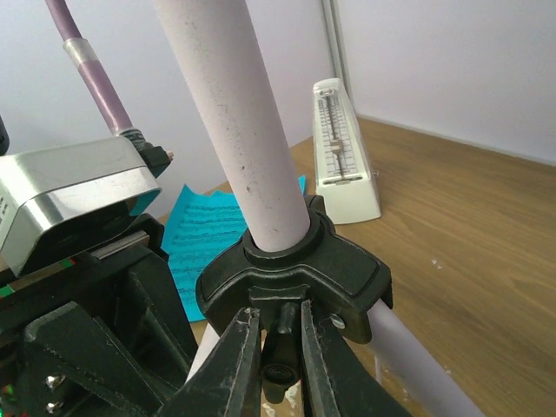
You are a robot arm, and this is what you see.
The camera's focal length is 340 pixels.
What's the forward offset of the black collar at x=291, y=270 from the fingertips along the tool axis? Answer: 0.3 inches
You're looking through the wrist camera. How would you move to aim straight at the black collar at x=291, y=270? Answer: right 0.1 inches, up 0.5 inches
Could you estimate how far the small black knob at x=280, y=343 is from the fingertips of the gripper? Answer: 0.4 inches
